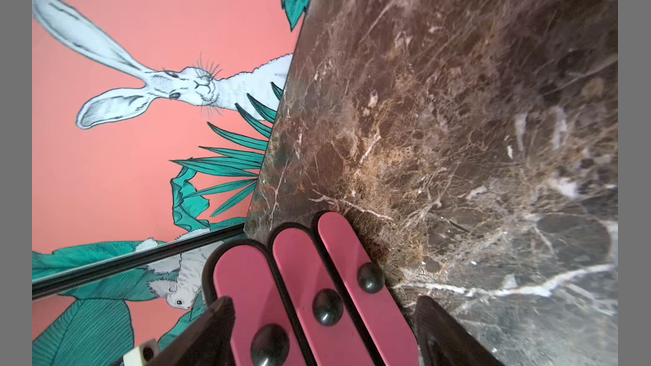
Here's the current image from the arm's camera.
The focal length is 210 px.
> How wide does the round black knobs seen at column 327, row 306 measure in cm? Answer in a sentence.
The real-world width of the round black knobs seen at column 327, row 306 is close to 2.9 centimeters.
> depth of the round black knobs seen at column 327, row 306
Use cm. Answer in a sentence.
The round black knobs seen at column 327, row 306 lie at roughly 18.9 centimeters from the camera.
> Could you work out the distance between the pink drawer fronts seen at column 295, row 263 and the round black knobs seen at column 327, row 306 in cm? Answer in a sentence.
The round black knobs seen at column 327, row 306 lie at a distance from the pink drawer fronts seen at column 295, row 263 of about 5.5 centimeters.
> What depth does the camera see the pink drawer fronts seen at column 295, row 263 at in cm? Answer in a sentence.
The camera's distance to the pink drawer fronts seen at column 295, row 263 comes out to 22.4 centimeters.
